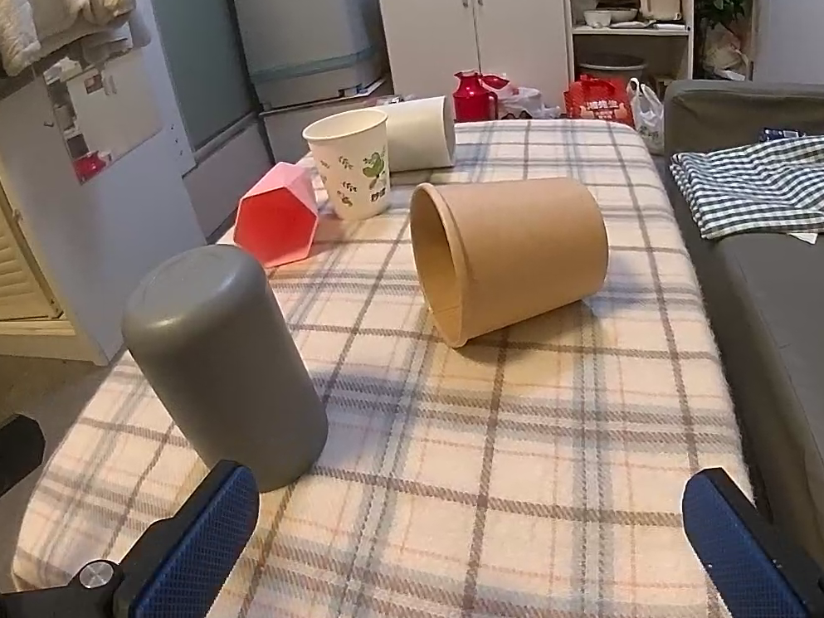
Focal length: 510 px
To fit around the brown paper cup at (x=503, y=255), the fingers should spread 3 inches.
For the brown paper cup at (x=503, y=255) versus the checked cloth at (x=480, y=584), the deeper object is the brown paper cup.
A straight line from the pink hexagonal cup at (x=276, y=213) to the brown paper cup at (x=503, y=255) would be 8 inches long.
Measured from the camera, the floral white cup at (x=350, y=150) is 15 inches away.
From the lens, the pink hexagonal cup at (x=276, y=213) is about 14 inches away.
